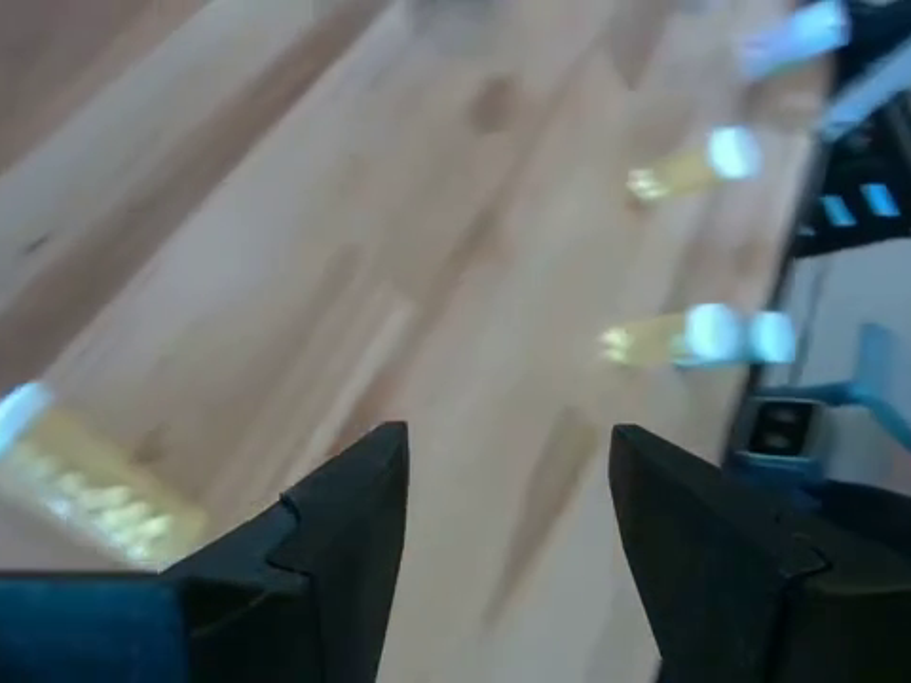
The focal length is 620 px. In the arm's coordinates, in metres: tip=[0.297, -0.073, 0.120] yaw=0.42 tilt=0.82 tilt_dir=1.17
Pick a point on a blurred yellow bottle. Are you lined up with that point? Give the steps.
Blurred yellow bottle: at (63, 465)
Spot straight below the gripper: (250, 454)
Gap right in the image ≈ -0.057 m
Gap up in the image ≈ -0.003 m
Image right, in the arm's axes = (cos(yaw), sin(yaw)) = (cos(0.42), sin(0.42)) = (0.913, 0.408)
Image up, in the arm's axes = (-sin(yaw), cos(yaw)) = (-0.408, 0.913)
Move = gap right · image right + gap up · image up = -0.057 · (0.913, 0.408) + (-0.003) · (-0.408, 0.913) = (-0.051, -0.026) m
New position = tip + move = (0.297, -0.073) + (-0.051, -0.026) = (0.246, -0.099) m
Length of the move = √((-0.051)² + (-0.026)²) = 0.057 m
Lined up (within 0.02 m)? 0.057 ≥ 0.02, so no
